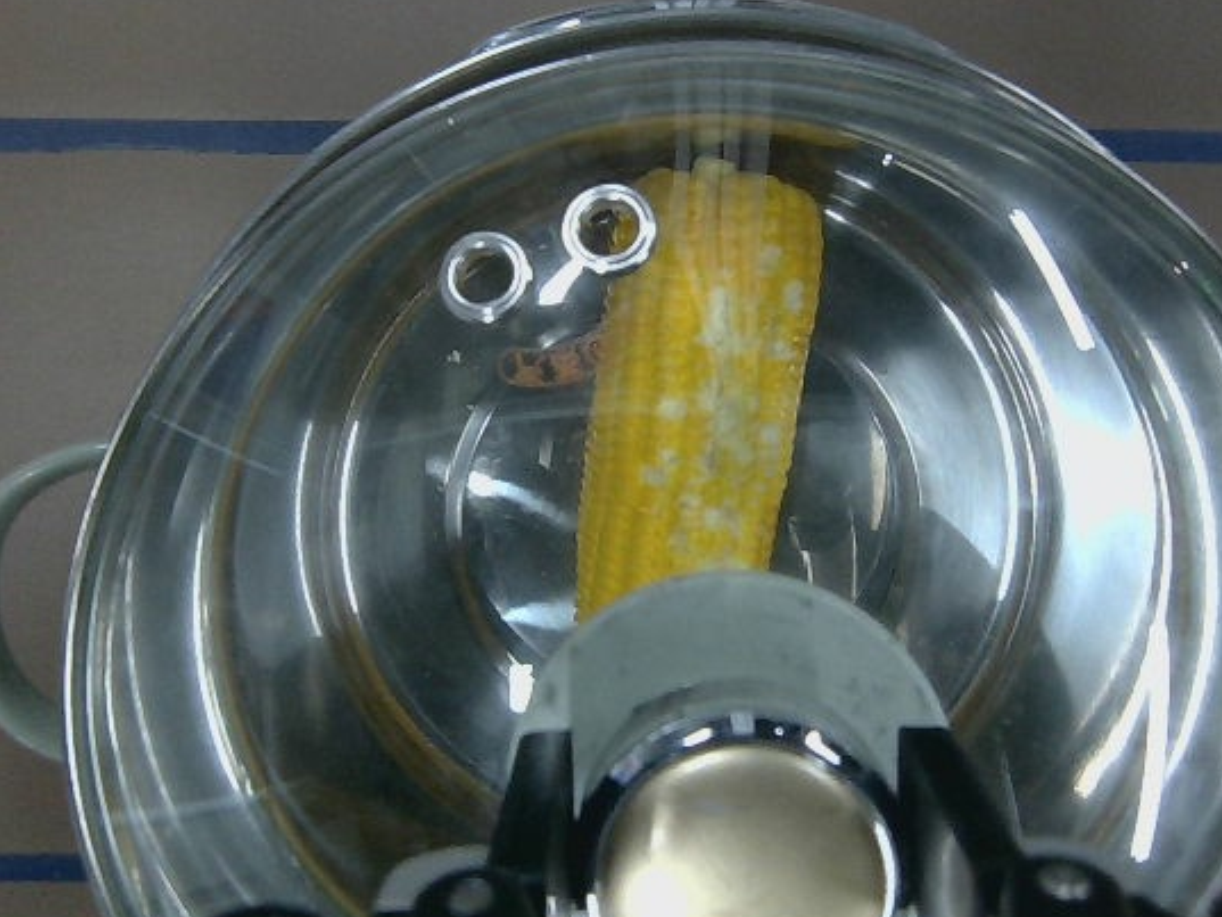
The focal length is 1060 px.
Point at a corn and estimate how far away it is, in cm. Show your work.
Position in the image: (708, 326)
Edge pixels: (596, 380), (796, 413)
Size in pixels = sqrt((796 - 596)**2 + (413 - 380)**2) = 203 px
Actual size ~ 5.0 cm
Depth = focal length * actual size / size in pixels = 1060 * 5.0 / 203 = 26.1 cm
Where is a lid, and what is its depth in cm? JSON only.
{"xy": [688, 285], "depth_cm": 24.7}
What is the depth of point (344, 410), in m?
0.254
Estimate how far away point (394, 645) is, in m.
0.277
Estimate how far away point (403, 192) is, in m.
0.212
